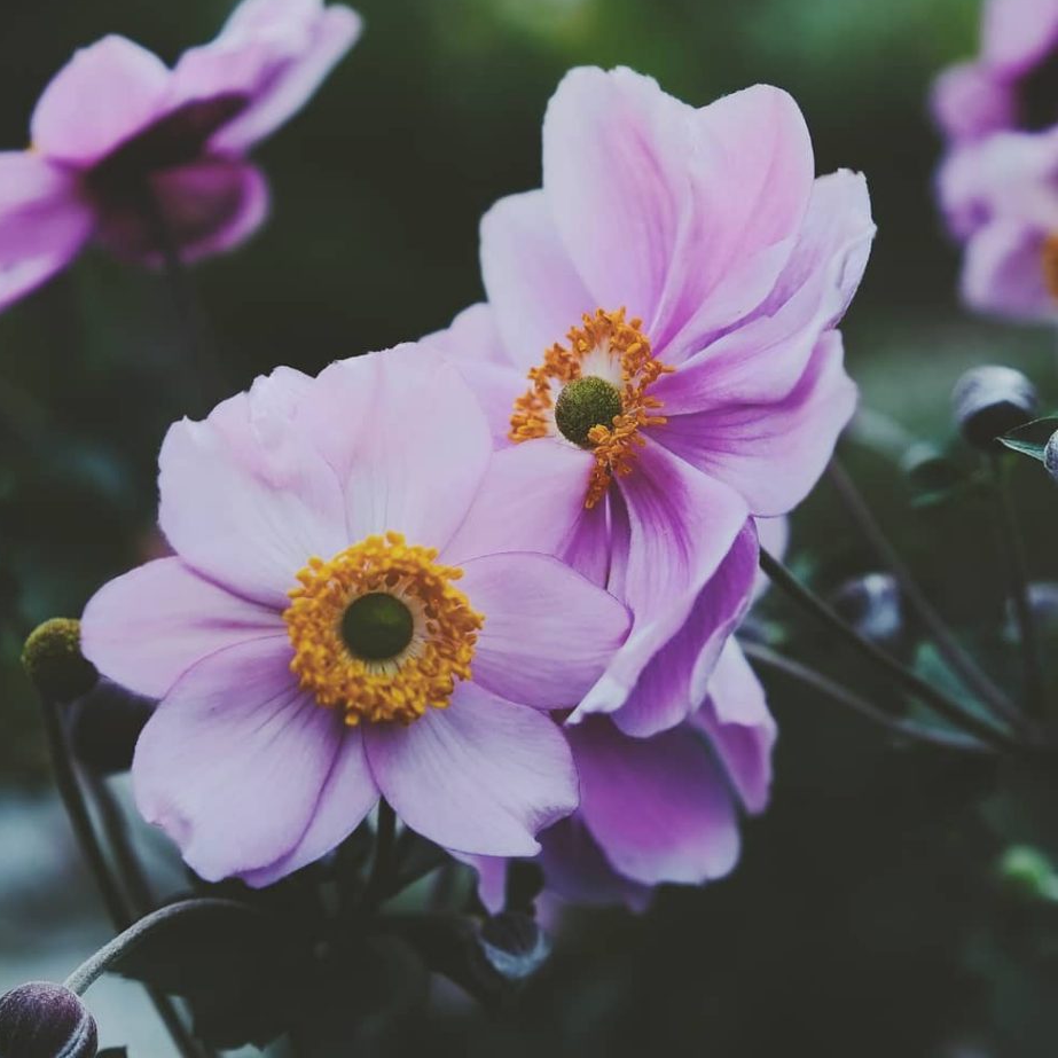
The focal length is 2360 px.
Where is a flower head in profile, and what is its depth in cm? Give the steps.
Pixel: (667, 354)
Edges: (649, 734), (676, 100)
Apparent span = √((676 - 649)² + (734 - 100)²) = 635 px
True span ≈ 6.5 cm
Distance from the camera = focal length × true span / apparent span = 2360 × 6.5 / 635 = 24.2 cm
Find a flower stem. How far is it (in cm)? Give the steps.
Pixel: (922, 603)
Edges: (830, 464), (1013, 727)
Apparent span = √((1013 - 830)² + (727 - 464)²) = 320 px
True span ≈ 3.7 cm
Distance from the camera = focal length × true span / apparent span = 2360 × 3.7 / 320 = 27.3 cm
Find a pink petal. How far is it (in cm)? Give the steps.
Pixel: (663, 558)
Edges: (611, 711), (691, 467)
Apparent span = √((691 - 611)² + (711 - 467)²) = 257 px
True span ≈ 2.6 cm
Distance from the camera = focal length × true span / apparent span = 2360 × 2.6 / 257 = 23.9 cm
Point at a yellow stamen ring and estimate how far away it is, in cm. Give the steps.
Pixel: (626, 381)
Edges: (586, 506), (612, 313)
Apparent span = √((612 - 586)² + (506 - 313)²) = 195 px
True span ≈ 2.0 cm
Distance from the camera = focal length × true span / apparent span = 2360 × 2.0 / 195 = 24.2 cm
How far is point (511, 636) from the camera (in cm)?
23.2
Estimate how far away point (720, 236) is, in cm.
24.3
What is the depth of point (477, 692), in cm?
23.4
